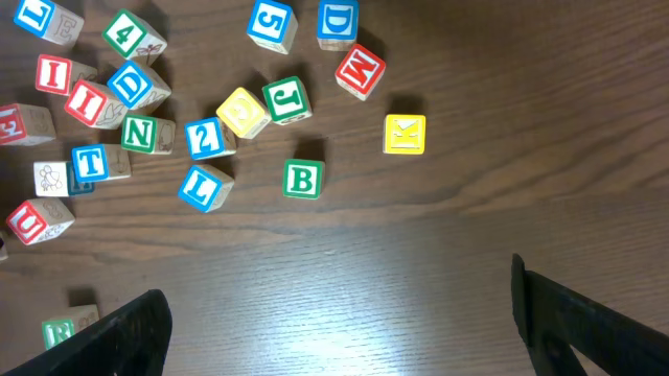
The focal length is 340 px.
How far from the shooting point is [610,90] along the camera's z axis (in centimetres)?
28.0

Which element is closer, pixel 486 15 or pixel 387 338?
pixel 486 15

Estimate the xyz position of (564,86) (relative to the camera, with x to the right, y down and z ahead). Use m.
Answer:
(0.196, -0.084, 0.282)

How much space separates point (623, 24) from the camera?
275mm

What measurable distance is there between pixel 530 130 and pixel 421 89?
0.099 m

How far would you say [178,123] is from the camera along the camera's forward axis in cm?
31.0

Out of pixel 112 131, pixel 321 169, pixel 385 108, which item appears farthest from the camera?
pixel 112 131

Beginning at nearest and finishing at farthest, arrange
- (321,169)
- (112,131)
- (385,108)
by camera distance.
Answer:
(321,169) < (385,108) < (112,131)

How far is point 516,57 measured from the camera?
0.284 meters

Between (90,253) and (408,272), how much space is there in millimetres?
305

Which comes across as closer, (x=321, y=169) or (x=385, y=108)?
(x=321, y=169)

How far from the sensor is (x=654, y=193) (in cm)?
28.4

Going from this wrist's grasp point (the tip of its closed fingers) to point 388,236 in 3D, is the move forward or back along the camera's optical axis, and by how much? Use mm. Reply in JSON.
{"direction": "forward", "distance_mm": 210}

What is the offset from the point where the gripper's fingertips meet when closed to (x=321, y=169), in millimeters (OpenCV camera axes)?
(-8, -48, 178)

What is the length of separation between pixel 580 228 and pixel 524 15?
0.616ft

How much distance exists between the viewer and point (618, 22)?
275 mm

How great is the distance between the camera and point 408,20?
288mm

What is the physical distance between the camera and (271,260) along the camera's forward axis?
1.031ft

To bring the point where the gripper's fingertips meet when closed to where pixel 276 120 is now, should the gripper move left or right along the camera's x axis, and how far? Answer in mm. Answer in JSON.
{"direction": "left", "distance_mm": 44}

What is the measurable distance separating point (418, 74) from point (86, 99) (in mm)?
282

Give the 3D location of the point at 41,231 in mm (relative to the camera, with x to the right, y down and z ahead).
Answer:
(-256, 40, 297)

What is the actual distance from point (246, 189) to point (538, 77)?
27.1cm

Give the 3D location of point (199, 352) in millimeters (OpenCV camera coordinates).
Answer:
(-129, 162, 328)

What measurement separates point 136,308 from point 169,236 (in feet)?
0.856

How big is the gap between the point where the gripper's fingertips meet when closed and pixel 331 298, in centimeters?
22.9

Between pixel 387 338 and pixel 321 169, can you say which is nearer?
pixel 321 169

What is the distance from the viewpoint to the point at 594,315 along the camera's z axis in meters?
0.067
